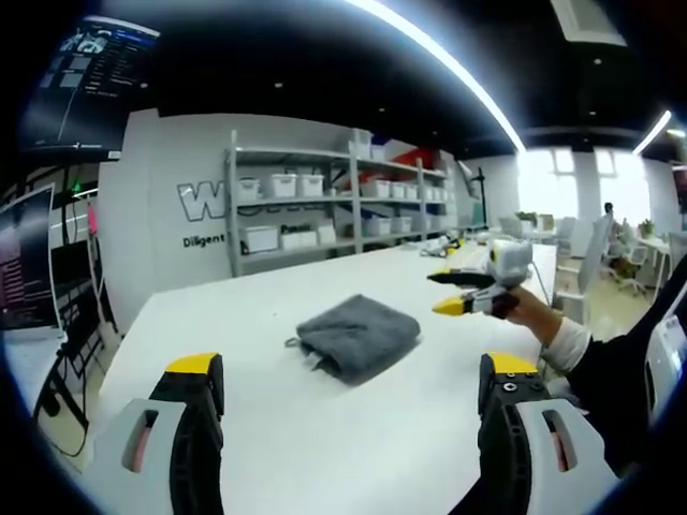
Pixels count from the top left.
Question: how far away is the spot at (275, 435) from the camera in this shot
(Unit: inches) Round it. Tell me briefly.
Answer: Seen from the camera, the spot at (275, 435) lies at a depth of 8 inches.

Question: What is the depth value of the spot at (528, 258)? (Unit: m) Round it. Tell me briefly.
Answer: From where the picture was taken, the spot at (528, 258) is about 0.29 metres away.

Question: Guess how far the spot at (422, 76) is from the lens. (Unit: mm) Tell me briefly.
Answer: The spot at (422, 76) appears at a camera distance of 2241 millimetres.

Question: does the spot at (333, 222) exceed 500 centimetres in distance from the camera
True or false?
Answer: False

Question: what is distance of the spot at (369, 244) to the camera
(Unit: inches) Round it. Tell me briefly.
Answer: Relative to the camera, the spot at (369, 244) sits at a depth of 146 inches.

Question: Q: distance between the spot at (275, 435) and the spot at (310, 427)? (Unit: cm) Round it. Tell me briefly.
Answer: Between the spot at (275, 435) and the spot at (310, 427), the distance is 5 centimetres.

